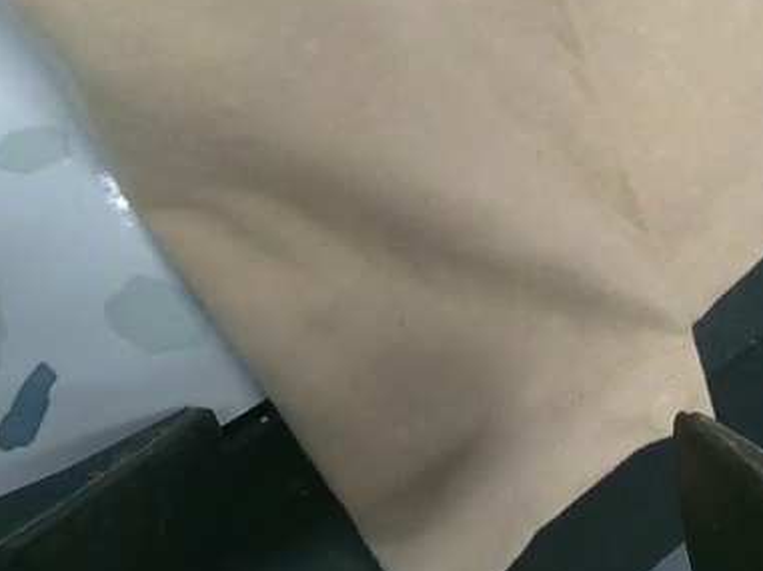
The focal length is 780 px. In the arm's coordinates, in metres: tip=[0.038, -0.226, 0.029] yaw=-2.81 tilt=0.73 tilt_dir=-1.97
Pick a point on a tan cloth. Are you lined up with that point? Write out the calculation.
Tan cloth: pixel (461, 95)
Where the gripper would land if lowered vertically: (402, 396)
Error right in the image ~ 0.015 m
Error up in the image ~ 0.061 m
Image right, in the arm's axes = (cos(yaw), sin(yaw)) = (cos(-2.81), sin(-2.81)) = (-0.946, -0.326)
Image up, in the arm's axes = (-sin(yaw), cos(yaw)) = (0.326, -0.946)
Move = error right * image right + error up * image up = 0.015 * (-0.946, -0.326) + 0.061 * (0.326, -0.946) = (0.006, -0.063) m
New position = tip + move = (0.038, -0.226) + (0.006, -0.063) = (0.044, -0.289) m
Distance to move = sqrt(0.006**2 + (-0.063)**2) = 0.063 m
Lined up (within 0.02 m)? 0.063 >= 0.02, so no
